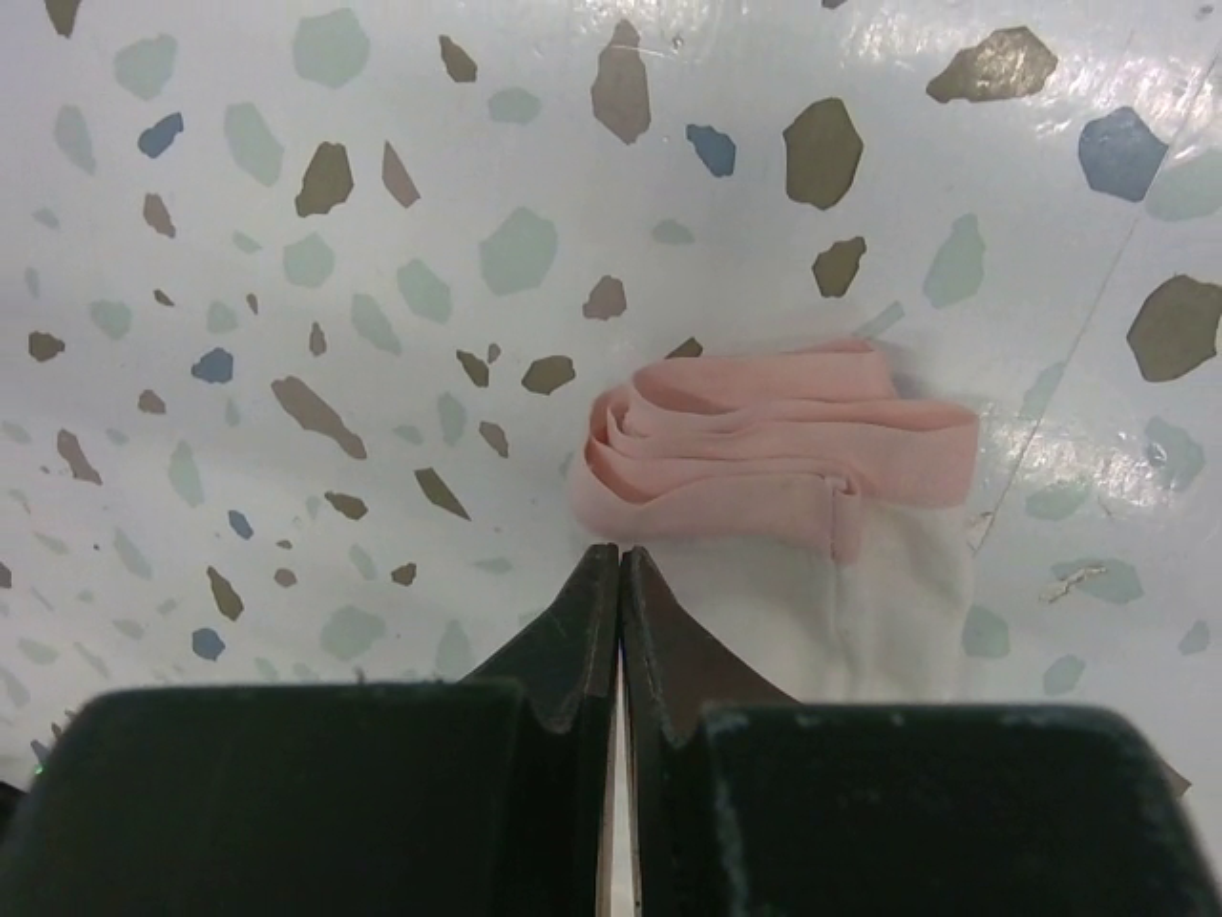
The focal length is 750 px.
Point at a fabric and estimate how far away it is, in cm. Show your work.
Location: (799, 453)
Edges: (579, 520), (963, 520)
Size in the image = 963 - 579 = 384 px
Real size ≈ 7.5 cm
Depth = focal length · real size / size in the image = 750 · 7.5 / 384 = 14.6 cm
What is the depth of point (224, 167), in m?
0.178
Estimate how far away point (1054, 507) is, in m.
0.152
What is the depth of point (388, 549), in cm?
21.1
